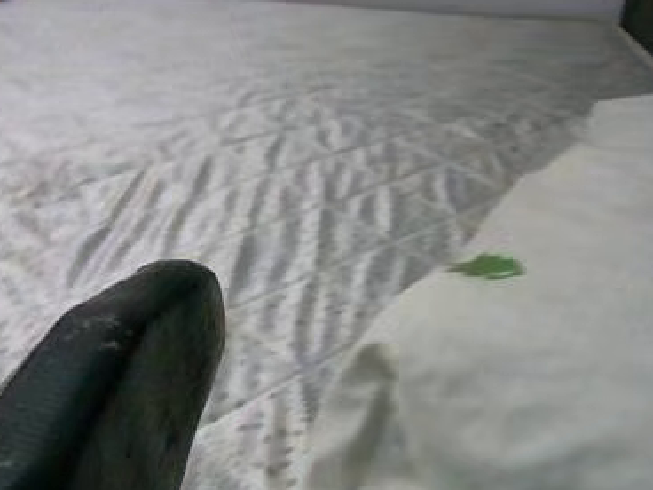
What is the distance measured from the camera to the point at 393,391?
429 mm

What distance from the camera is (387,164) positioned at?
0.860 metres

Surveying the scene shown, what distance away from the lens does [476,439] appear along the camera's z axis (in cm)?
39.0

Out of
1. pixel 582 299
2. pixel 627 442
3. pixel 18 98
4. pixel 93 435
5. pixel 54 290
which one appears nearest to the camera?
pixel 93 435

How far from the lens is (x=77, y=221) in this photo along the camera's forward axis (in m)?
0.736

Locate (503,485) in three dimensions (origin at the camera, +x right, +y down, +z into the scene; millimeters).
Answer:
(95, 129, 380)

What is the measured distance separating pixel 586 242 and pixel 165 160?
54.1 centimetres

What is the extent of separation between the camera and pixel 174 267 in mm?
98

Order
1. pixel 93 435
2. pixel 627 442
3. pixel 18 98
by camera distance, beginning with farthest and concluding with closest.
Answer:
pixel 18 98
pixel 627 442
pixel 93 435

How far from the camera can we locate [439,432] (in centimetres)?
40.4

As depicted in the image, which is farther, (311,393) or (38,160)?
(38,160)

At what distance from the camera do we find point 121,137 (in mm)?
900

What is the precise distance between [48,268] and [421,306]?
1.249 ft

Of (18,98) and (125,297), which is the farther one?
(18,98)

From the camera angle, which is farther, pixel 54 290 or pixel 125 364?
pixel 54 290

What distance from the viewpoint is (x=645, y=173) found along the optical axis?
50.2cm

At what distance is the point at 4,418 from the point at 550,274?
0.391 meters

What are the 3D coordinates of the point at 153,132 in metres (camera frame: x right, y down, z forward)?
(-0.208, -0.137, 0.917)

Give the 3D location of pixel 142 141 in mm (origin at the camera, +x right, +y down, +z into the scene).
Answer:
(-216, -123, 896)

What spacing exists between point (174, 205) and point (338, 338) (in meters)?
0.269

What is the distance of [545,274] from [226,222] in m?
0.391

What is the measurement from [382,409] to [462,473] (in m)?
0.063

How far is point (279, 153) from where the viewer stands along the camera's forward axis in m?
0.878
